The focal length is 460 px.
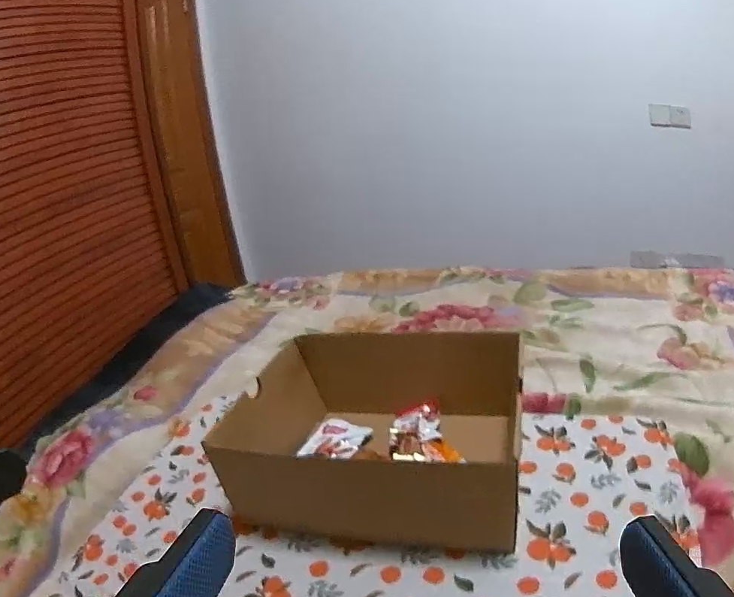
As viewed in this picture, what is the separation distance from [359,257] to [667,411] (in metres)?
1.702

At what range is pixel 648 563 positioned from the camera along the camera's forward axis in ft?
0.252

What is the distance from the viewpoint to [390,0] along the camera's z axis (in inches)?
65.04

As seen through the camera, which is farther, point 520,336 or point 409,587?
point 520,336

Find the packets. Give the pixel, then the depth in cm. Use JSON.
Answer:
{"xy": [410, 439], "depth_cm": 52.3}

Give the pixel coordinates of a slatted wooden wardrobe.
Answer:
[4, 183]

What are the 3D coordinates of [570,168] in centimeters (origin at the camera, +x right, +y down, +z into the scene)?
(78.9, -54.9, 168.3)

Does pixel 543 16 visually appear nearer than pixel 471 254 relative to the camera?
Yes

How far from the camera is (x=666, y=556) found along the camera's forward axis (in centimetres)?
7.3

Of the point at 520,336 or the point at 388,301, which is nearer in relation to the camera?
the point at 520,336

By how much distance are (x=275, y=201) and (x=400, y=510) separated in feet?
6.432

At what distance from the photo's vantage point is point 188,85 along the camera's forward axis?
74.70 inches

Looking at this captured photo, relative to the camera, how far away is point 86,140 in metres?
0.886

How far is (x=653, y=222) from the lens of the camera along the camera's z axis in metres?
1.622

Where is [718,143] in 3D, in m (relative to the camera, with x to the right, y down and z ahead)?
(1.352, -0.702, 1.391)

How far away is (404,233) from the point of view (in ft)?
6.661

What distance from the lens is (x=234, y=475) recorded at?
437 millimetres

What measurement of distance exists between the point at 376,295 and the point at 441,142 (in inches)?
37.57

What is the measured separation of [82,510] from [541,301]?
0.976m
